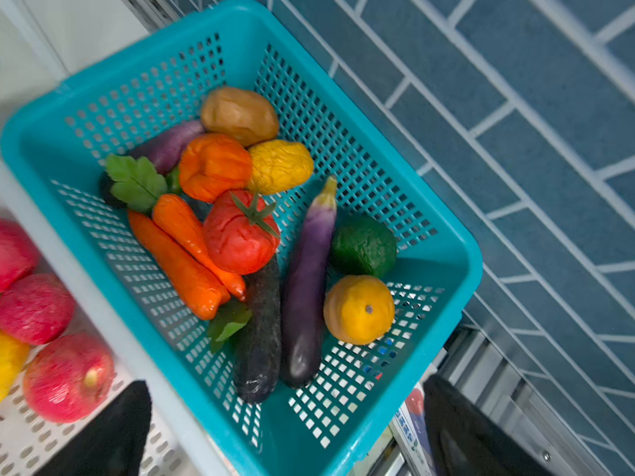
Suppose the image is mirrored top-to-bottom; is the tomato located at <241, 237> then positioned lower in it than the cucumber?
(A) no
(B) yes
B
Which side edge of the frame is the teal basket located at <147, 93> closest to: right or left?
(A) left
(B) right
A
